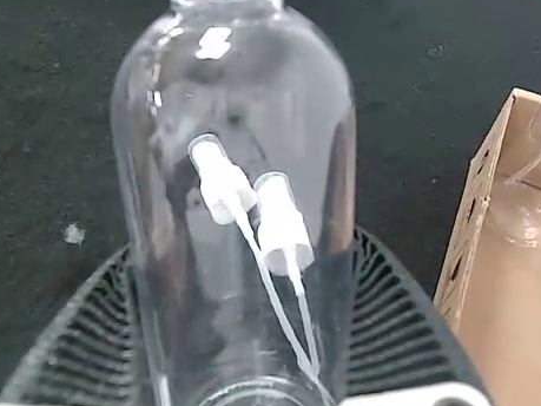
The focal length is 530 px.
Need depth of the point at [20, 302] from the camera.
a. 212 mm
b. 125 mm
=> a.
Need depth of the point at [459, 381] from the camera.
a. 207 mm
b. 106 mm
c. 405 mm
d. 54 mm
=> b.
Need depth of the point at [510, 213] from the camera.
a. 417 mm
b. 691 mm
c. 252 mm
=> c.
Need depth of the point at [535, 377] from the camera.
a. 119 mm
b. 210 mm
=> b.
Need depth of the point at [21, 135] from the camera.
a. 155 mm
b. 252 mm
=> b.
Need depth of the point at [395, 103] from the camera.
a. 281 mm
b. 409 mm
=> a.
